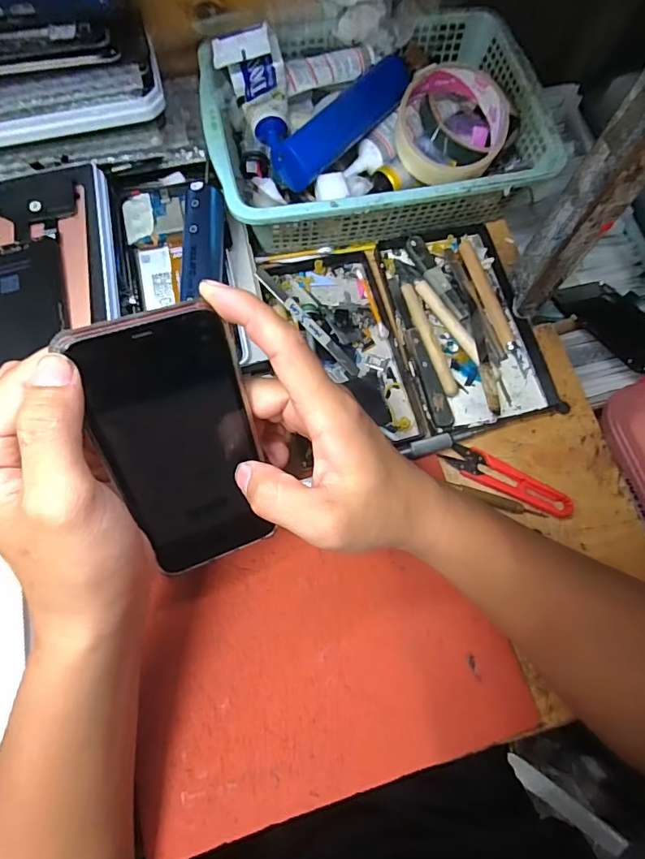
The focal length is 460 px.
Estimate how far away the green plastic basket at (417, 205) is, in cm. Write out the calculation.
Edge pixels: (207, 154), (543, 98)
True size across the line of sight ≈ 28.9 cm
Apparent size = sqrt((543 - 207)^2 + (154 - 98)^2) = 341 px
Depth = focal length * true size / apparent size = 460 * 28.9 / 341 = 39.0 cm
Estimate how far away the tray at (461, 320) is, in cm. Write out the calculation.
Edge pixels: (416, 236), (479, 432)
True size across the line of sight ≈ 17.0 cm
Apparent size = sqrt((479 - 416)^2 + (432 - 236)^2) = 206 px
Depth = focal length * true size / apparent size = 460 * 17.0 / 206 = 38.0 cm
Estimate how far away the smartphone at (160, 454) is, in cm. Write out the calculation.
Edge pixels: (129, 315), (231, 552)
True size across the line of sight ≈ 13.5 cm
Apparent size = sqrt((231 - 129)^2 + (552 - 315)^2) = 258 px
Depth = focal length * true size / apparent size = 460 * 13.5 / 258 = 24.1 cm
